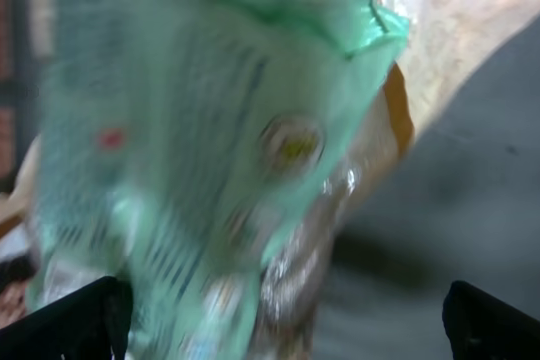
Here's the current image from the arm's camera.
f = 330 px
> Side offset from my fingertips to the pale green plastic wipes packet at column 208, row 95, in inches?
0.5 inches left
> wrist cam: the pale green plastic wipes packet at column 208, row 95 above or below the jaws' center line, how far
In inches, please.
2.3 inches up
